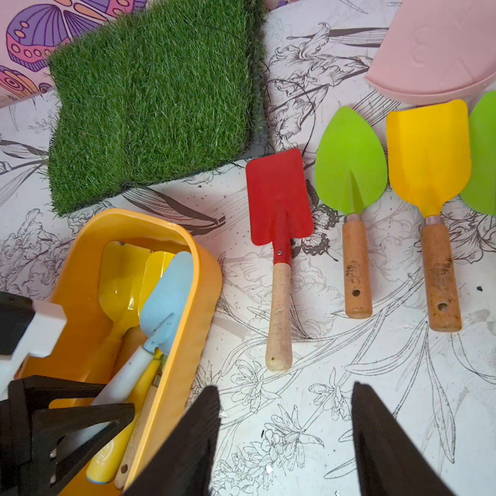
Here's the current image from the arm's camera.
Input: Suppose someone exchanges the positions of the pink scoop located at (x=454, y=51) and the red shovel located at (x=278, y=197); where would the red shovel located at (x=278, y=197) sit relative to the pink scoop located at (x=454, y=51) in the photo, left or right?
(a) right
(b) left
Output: (a) right
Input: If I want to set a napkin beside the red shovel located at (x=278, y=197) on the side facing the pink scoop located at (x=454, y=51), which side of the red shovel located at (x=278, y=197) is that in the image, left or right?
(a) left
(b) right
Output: (b) right
